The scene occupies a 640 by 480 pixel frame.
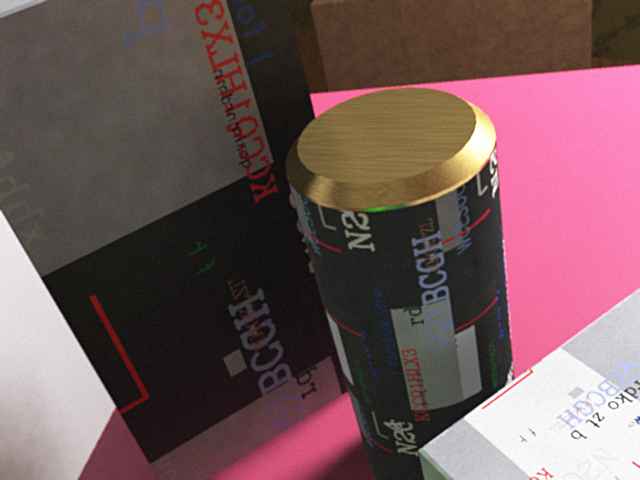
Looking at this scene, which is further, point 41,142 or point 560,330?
point 560,330

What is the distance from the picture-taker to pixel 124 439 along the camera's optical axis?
11.87 inches

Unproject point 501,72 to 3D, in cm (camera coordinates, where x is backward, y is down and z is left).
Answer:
(-108.5, -24.6, -26.6)

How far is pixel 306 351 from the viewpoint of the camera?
0.896 feet

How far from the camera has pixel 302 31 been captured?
3106mm

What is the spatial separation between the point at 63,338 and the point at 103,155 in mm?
586

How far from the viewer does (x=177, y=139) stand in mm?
208

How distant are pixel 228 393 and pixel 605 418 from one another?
5.32 inches

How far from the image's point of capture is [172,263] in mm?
226

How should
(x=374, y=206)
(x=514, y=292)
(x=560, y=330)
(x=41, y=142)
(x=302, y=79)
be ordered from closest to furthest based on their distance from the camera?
1. (x=374, y=206)
2. (x=41, y=142)
3. (x=302, y=79)
4. (x=560, y=330)
5. (x=514, y=292)

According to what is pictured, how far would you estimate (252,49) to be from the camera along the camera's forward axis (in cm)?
20.7

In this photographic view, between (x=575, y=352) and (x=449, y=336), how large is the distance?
32 millimetres

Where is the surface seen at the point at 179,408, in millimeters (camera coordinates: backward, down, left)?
(-254, 58, 48)

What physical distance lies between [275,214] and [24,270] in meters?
0.519

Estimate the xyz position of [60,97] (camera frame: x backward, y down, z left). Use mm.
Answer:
(-186, -36, 65)

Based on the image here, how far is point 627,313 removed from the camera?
0.635ft

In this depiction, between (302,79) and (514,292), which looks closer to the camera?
(302,79)

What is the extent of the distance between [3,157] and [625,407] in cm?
16.2

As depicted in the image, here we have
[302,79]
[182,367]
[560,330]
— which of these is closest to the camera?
[302,79]

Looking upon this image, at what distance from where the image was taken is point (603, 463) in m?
0.162

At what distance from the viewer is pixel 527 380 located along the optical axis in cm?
18.3

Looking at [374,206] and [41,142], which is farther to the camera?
[41,142]

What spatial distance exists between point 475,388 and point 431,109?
0.260ft
